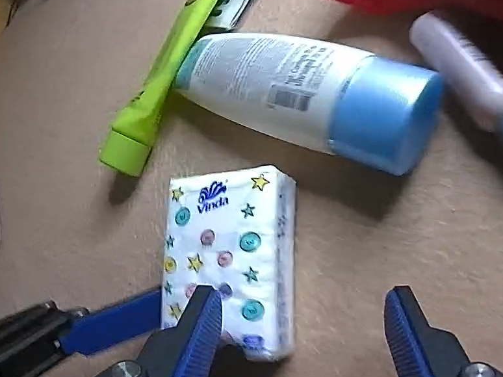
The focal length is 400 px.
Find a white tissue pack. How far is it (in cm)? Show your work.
Pixel: (232, 223)
Edge pixels: (228, 171), (228, 340)
Apparent size = 340 - 171 = 169 px
Physical size ≈ 6.5 cm
Depth = focal length * physical size / apparent size = 400 * 6.5 / 169 = 15.4 cm
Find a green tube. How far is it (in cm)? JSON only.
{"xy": [134, 129], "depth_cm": 20.5}
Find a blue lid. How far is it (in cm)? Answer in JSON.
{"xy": [383, 117], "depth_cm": 13.3}
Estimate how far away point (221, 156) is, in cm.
19.9
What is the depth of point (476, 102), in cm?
13.3
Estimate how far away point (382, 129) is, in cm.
13.3
